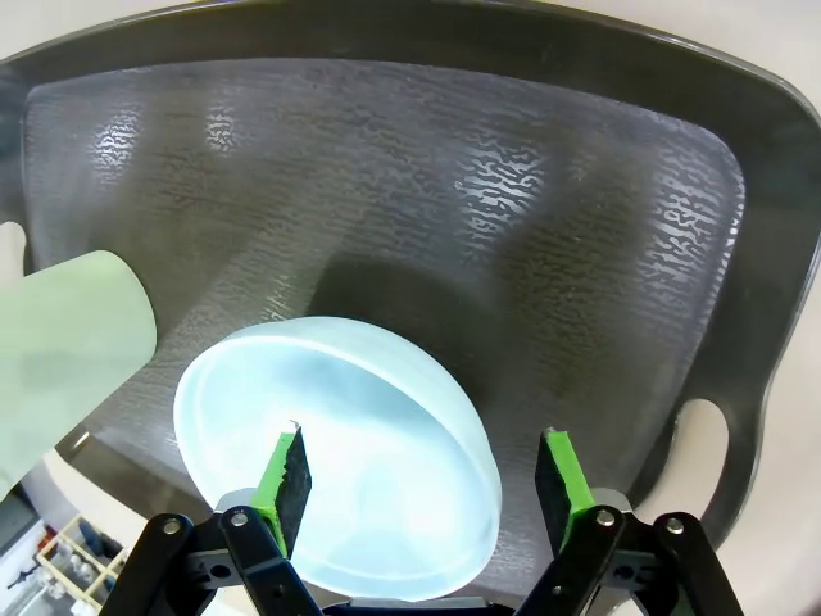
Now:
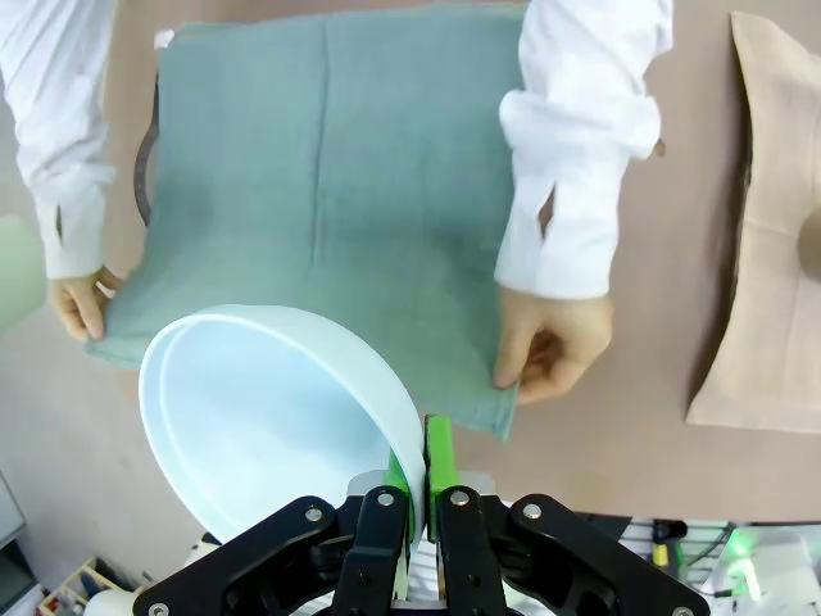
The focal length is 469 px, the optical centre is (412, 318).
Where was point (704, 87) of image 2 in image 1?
out of view
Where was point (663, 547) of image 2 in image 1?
out of view
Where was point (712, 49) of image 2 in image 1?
out of view
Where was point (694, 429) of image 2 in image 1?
out of view
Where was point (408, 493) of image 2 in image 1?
on the gripper
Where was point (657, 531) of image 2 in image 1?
out of view
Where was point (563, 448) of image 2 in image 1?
out of view
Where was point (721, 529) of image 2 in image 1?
out of view
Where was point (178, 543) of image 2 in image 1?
hidden
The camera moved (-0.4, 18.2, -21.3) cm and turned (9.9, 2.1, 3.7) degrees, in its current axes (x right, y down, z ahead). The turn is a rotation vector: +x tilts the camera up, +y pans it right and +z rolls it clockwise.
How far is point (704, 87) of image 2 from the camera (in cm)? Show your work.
Match in image 1: out of view, so can't triangulate
Estimated depth ≈ 30.6 cm
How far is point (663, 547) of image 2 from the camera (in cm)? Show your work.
Match in image 1: out of view, so can't triangulate
Estimated depth ≈ 53.6 cm
